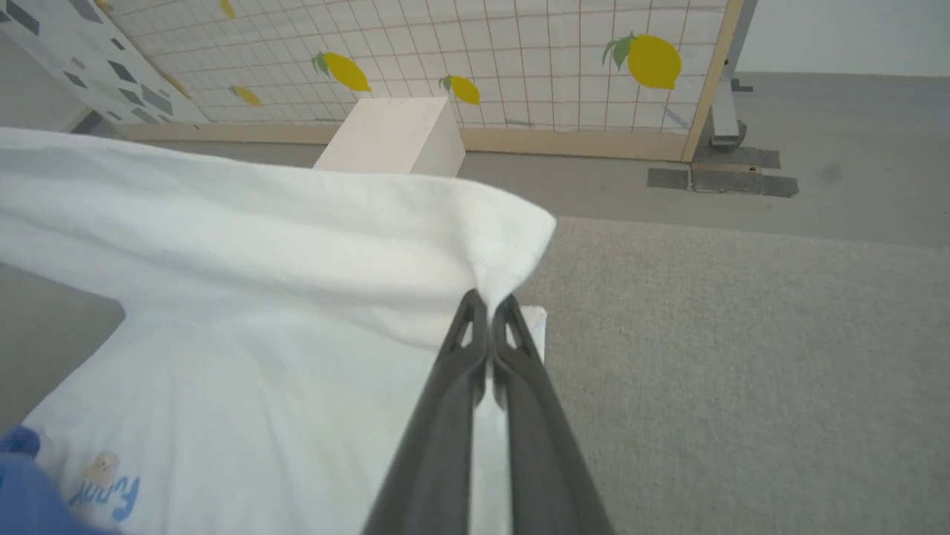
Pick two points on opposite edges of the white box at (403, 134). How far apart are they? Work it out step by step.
Physical size ≈ 26.0 cm
Edge pixels: (337, 132), (460, 137)
Size in pixels = √((460 − 337)² + (137 − 132)²) = 123 px
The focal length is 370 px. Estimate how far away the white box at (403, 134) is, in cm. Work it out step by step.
Depth = focal length × physical size ÷ size in pixels = 370 × 26.0 ÷ 123 = 78.2 cm
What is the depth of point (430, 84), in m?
0.732
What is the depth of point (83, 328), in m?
0.293
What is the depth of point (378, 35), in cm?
67.2
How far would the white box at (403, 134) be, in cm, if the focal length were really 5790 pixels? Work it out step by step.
Depth = focal length × physical size ÷ size in pixels = 5790 × 26.0 ÷ 123 = 1223.9 cm
